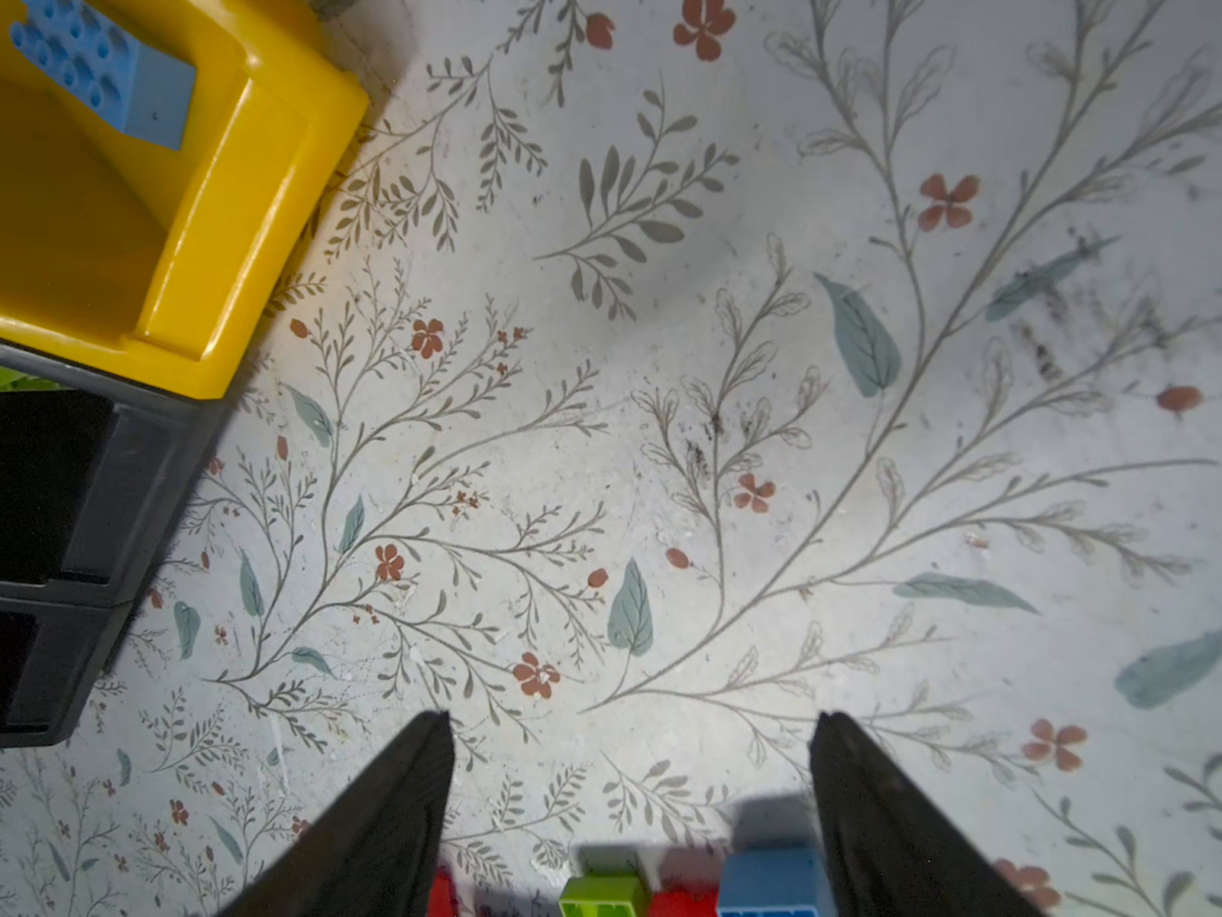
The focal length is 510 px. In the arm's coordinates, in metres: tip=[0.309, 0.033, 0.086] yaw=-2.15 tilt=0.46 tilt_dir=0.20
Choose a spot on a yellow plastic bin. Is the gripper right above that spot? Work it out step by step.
Yellow plastic bin: at (107, 246)
Going straight down, the gripper lands at: (720, 582)
Error right in the image ≈ -0.228 m
Error up in the image ≈ 0.105 m
Image right, in the arm's axes = (cos(yaw), sin(yaw)) = (cos(-2.15), sin(-2.15)) = (-0.547, -0.837)
Image up, in the arm's axes = (-sin(yaw), cos(yaw)) = (0.837, -0.547)
Move = error right × image right + error up × image up = -0.228 × (-0.547, -0.837) + 0.105 × (0.837, -0.547) = (0.213, 0.133) m
Goal = tip + move = (0.309, 0.033) + (0.213, 0.133) = (0.522, 0.166) m
Distance to move = √(0.213² + 0.133²) = 0.251 m
Lined up (within 0.02 m)? 0.251 ≥ 0.02, so no
